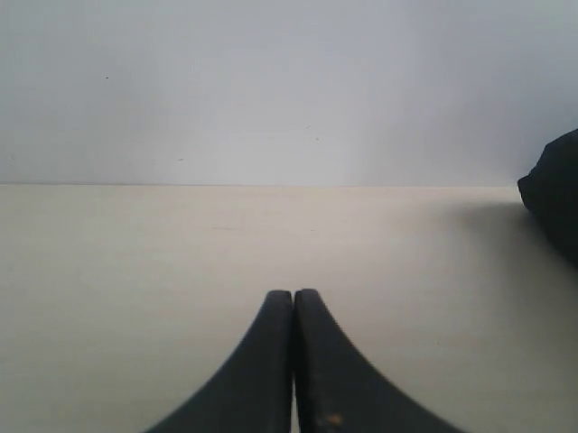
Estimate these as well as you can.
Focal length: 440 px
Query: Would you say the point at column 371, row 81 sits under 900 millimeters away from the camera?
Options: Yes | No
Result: Yes
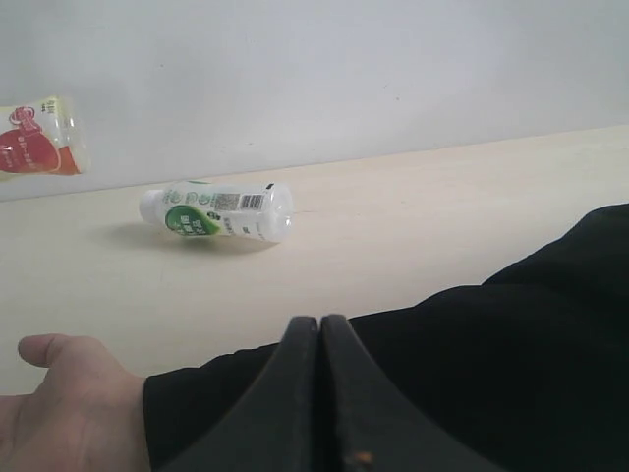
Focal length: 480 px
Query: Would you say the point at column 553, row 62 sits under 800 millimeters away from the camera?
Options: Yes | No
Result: Yes
